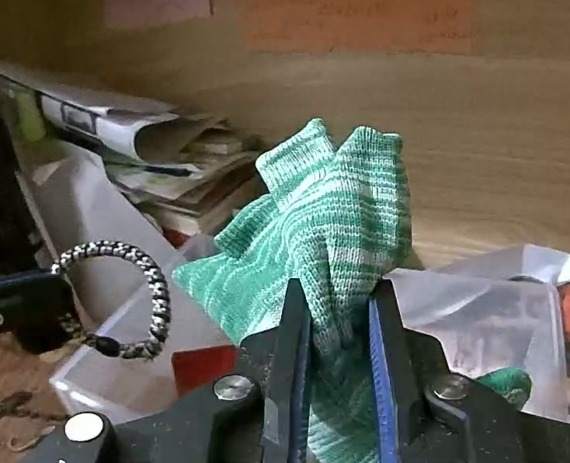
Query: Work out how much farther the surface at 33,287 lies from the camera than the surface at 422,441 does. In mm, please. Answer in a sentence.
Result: Behind the surface at 422,441, at a greater camera distance, sits the surface at 33,287, by 106 mm.
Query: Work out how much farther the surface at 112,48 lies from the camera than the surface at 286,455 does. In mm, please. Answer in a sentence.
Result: Behind the surface at 286,455, at a greater camera distance, sits the surface at 112,48, by 406 mm.
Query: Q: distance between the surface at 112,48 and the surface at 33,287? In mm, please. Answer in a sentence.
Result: distance from the surface at 112,48 to the surface at 33,287 is roughly 381 mm
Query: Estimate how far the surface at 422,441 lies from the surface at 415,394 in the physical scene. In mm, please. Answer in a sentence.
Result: In the real scene, the surface at 415,394 and the surface at 422,441 are separated by 9 mm, point to point.
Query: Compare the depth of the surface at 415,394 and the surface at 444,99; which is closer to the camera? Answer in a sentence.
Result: The nearer to the camera, of the surface at 415,394 and the surface at 444,99, is the surface at 415,394.
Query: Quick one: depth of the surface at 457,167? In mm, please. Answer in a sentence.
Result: The camera is separated from the surface at 457,167 by 363 mm.
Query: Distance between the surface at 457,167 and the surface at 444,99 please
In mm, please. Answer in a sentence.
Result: The real-world distance between the surface at 457,167 and the surface at 444,99 is approximately 57 mm.
